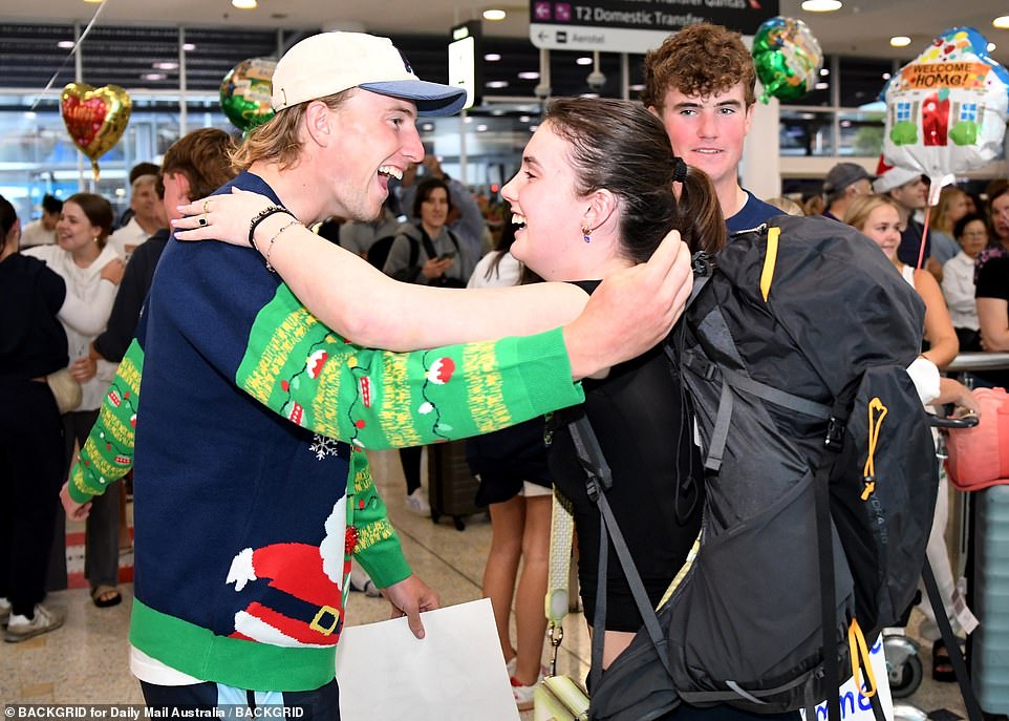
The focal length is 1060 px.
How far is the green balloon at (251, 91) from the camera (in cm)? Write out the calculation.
Edge pixels: (246, 59), (246, 133)
Actual span ≈ 36.0 cm
Span in pixels = 133 − 59 = 74 px
Distance = focal length × actual span / span in pixels = 1060 × 36.0 / 74 = 515.7 cm
